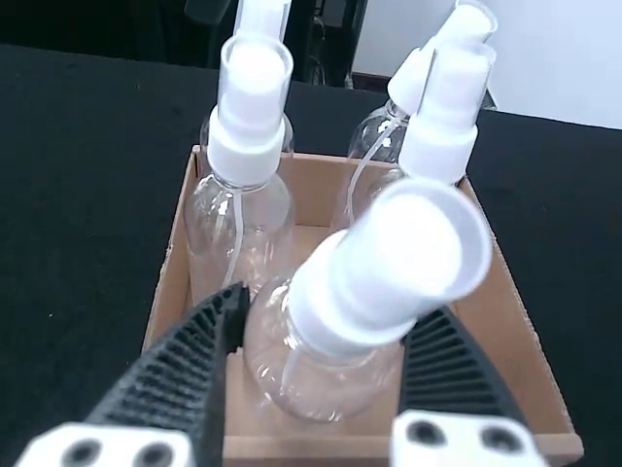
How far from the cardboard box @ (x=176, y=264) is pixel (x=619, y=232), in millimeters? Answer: About 292 millimeters.
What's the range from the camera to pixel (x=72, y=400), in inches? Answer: About 7.7 inches.
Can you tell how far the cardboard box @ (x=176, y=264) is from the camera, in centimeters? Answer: About 19.5 centimeters.
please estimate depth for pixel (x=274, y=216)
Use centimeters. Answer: About 15.6 centimeters.
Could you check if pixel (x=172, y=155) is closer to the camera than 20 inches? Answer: Yep.
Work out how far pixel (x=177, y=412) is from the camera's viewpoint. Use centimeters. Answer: About 8.5 centimeters.
